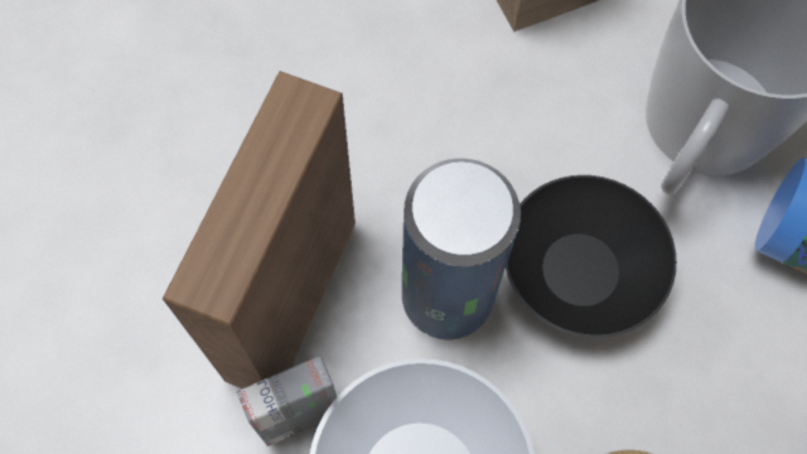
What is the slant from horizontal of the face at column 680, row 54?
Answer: 89°
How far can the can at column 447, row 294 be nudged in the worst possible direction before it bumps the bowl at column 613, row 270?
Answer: 0.5 cm
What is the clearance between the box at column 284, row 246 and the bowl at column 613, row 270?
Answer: 8.7 cm
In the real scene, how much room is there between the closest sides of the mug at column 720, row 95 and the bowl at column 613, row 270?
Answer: 0.9 cm
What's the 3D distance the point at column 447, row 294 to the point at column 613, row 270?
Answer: 13.7 cm
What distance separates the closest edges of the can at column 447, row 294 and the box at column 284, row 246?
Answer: 4.0 cm
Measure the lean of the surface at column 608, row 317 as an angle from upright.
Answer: 45°
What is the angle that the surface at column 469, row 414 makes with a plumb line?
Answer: 31°
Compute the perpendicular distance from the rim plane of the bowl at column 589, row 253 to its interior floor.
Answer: 2.7 cm
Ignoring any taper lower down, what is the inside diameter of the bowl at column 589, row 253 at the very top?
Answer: 9.3 cm
